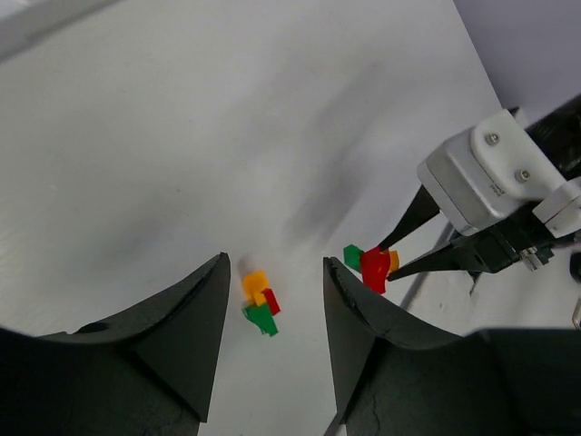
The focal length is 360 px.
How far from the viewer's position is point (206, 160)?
1.051 feet

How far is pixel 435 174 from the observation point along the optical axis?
165 mm

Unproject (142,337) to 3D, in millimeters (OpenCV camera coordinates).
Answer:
(-28, 22, 67)

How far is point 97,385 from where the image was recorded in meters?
0.054

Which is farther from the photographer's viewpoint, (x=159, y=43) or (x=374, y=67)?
(x=374, y=67)

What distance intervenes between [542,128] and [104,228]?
30.6cm

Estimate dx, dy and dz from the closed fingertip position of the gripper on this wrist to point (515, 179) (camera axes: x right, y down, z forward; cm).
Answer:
(10.2, -3.5, 0.1)

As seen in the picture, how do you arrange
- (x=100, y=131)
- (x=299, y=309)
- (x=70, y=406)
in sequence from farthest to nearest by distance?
(x=299, y=309), (x=100, y=131), (x=70, y=406)

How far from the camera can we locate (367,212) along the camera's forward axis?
1.420 ft

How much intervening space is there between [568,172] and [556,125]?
30 millimetres

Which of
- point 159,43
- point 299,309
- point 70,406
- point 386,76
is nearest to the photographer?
point 70,406

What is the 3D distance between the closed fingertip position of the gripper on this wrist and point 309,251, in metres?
0.229

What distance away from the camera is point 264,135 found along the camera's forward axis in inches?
14.12

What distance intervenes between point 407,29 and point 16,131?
0.508 meters

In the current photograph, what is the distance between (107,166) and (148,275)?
0.297 feet

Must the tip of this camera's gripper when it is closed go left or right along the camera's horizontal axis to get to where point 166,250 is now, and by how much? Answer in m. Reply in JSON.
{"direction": "left", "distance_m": 0.095}

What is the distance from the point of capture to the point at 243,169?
1.119 feet

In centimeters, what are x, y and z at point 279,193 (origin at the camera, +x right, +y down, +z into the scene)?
(-1.0, -2.7, 36.2)

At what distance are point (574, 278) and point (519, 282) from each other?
0.270 metres

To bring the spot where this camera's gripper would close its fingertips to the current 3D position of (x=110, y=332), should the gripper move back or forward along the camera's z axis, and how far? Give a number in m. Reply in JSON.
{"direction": "back", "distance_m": 0.080}

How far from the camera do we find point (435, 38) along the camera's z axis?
0.566 m

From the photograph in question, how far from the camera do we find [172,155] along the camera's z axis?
303 millimetres

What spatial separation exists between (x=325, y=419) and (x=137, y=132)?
0.332 meters

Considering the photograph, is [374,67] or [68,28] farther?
[374,67]

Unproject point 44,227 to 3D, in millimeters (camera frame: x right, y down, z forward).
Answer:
(-171, 5, 246)

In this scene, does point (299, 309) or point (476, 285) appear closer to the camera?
point (299, 309)

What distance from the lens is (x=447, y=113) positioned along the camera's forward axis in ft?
1.841
